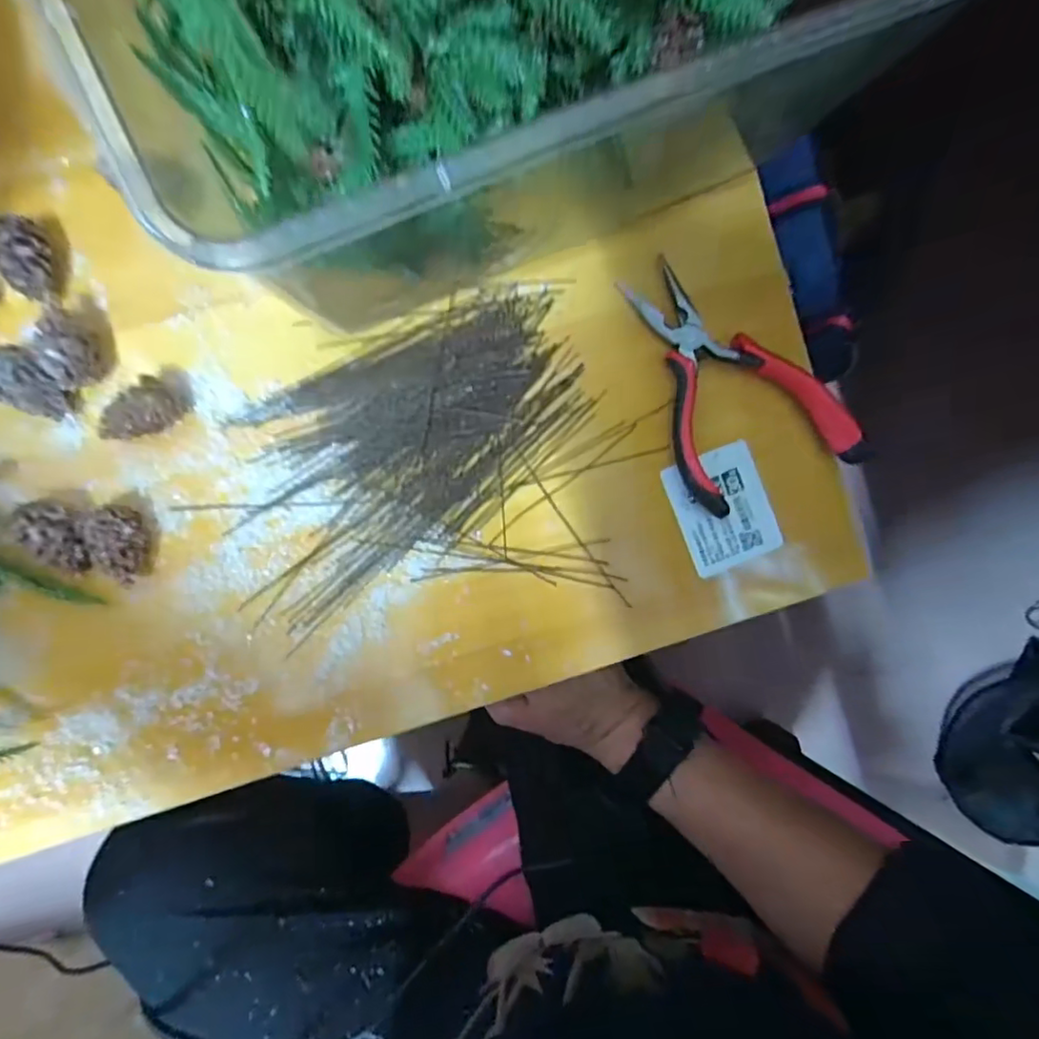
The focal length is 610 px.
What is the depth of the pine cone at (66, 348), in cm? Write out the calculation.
Opposite edges: (66, 309), (67, 389)
Physical size parallel to the image plane: about 3.6 cm
Size in pixels = sqrt((67 - 66)^2 + (389 - 309)^2) = 80 px
Distance from the camera = focal length * physical size / size in pixels = 610 * 3.6 / 80 = 27.4 cm
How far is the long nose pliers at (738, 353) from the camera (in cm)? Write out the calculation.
Opposite edges: (630, 289), (725, 517)
Physical size parallel to the image plane: about 12.3 cm
Size in pixels = sqrt((725 - 630)^2 + (517 - 289)^2) = 247 px
Distance from the camera = focal length * physical size / size in pixels = 610 * 12.3 / 247 = 30.4 cm
